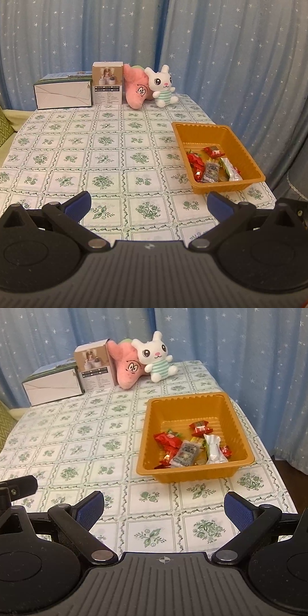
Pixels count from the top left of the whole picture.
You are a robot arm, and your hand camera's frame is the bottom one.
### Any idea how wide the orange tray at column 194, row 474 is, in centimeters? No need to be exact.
Just about 21 cm.

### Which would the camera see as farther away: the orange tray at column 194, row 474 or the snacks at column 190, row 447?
The farther one is the snacks.

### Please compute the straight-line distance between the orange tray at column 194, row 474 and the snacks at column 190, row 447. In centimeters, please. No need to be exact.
About 8 cm, straight-line.

